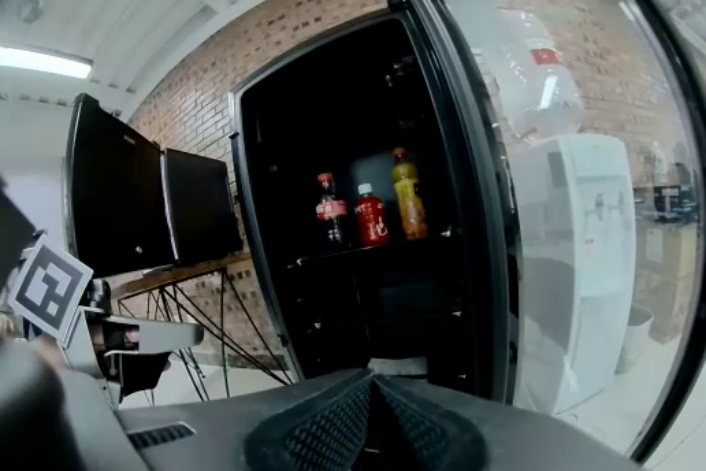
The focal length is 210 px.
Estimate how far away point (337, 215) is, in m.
0.39
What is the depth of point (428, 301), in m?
0.61
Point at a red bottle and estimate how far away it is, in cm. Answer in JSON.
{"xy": [370, 206], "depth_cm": 44.5}
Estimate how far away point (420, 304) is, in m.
0.61
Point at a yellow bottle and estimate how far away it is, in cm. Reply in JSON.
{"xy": [405, 180], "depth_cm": 45.2}
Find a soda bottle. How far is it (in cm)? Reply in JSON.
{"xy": [330, 208], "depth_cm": 38.0}
